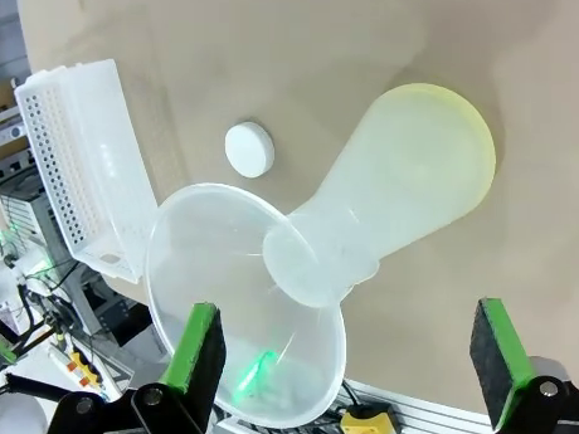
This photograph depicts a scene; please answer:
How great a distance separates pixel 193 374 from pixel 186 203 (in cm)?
8.3

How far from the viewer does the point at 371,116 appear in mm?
309

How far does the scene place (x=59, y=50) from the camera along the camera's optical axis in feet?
1.970

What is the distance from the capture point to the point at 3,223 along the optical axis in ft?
4.502

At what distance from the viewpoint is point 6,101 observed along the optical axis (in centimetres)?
281.7

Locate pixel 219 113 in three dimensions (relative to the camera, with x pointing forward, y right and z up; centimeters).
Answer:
(44.3, -7.1, 10.2)

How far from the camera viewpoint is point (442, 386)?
1.402 feet

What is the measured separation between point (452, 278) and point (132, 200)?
39.9 centimetres

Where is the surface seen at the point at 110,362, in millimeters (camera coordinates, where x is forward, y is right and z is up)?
(1891, -818, -662)

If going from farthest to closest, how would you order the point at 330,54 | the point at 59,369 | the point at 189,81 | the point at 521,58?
the point at 59,369 → the point at 189,81 → the point at 330,54 → the point at 521,58

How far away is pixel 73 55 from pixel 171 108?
232 mm

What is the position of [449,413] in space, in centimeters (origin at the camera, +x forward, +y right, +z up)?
(63.2, 24.1, -30.8)

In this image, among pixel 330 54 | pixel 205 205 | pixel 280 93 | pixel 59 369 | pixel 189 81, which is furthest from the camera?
pixel 59 369

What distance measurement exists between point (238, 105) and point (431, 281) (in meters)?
0.239

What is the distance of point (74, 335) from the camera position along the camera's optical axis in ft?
5.973

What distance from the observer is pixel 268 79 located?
387mm

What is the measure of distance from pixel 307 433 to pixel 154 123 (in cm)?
69.3

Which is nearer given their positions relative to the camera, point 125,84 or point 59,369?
point 125,84

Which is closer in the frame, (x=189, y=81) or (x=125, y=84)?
(x=189, y=81)

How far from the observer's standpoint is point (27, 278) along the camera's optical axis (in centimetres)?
153.5

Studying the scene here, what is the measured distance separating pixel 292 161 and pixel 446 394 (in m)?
0.283

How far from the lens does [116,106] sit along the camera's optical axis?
0.528 meters

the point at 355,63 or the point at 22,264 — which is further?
the point at 22,264
